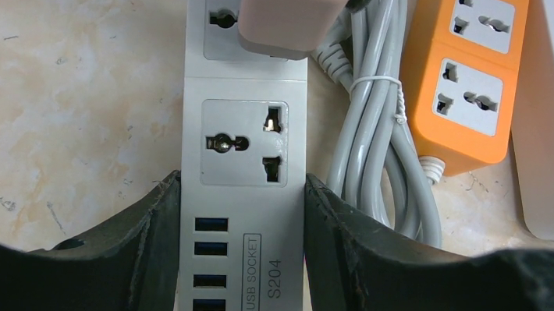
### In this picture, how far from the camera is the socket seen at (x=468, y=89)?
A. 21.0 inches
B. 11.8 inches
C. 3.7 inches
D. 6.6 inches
D. 6.6 inches

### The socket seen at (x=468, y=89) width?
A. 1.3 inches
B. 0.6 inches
A. 1.3 inches

